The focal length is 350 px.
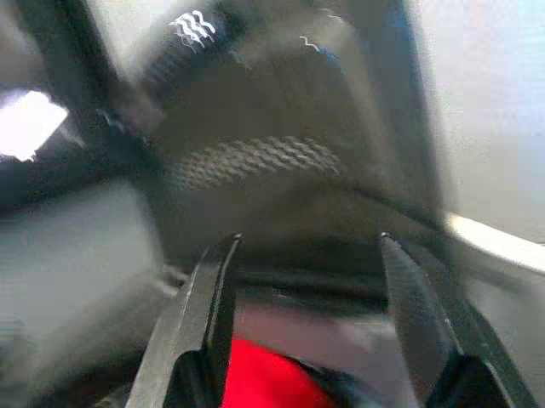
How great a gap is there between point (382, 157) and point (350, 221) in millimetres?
64

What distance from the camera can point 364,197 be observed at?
10.37 inches

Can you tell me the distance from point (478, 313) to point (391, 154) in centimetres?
17.3

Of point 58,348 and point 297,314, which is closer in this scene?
point 297,314

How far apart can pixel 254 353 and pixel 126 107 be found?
344mm

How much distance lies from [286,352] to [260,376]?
36mm

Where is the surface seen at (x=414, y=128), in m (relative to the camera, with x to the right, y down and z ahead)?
(0.090, -0.046, 0.219)

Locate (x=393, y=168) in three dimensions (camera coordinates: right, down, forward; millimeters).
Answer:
(83, -22, 237)

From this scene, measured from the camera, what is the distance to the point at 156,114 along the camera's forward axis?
40.5 centimetres

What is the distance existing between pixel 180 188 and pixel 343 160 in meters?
0.245

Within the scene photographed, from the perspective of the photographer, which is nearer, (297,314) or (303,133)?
(303,133)

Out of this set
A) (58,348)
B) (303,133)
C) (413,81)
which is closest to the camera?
(413,81)

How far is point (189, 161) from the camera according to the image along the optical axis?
403mm

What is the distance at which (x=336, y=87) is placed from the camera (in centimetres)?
24.5

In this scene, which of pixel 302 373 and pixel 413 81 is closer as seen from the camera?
pixel 413 81

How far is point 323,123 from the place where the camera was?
10.45 inches

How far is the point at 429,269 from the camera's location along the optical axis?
3.32 inches

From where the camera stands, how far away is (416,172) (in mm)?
227

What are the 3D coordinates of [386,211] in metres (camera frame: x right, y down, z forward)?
(0.083, 0.008, 0.253)

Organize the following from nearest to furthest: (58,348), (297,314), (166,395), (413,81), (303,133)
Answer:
(166,395)
(413,81)
(303,133)
(297,314)
(58,348)

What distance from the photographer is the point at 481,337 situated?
0.225ft

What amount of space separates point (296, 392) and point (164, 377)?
340 mm

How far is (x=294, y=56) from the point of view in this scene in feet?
0.847
